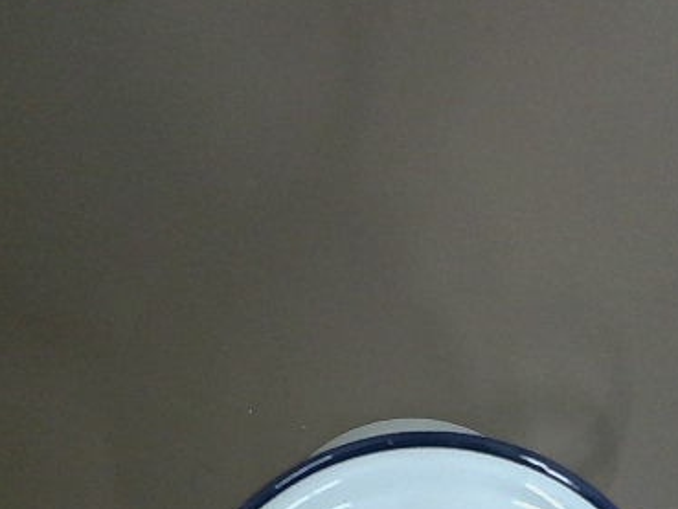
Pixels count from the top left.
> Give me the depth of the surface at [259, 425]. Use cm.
~27.5 cm
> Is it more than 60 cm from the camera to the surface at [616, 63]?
no
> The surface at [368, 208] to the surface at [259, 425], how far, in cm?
~7.9 cm
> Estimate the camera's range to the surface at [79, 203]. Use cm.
~28.5 cm
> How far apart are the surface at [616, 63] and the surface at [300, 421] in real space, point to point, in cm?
~15.5 cm
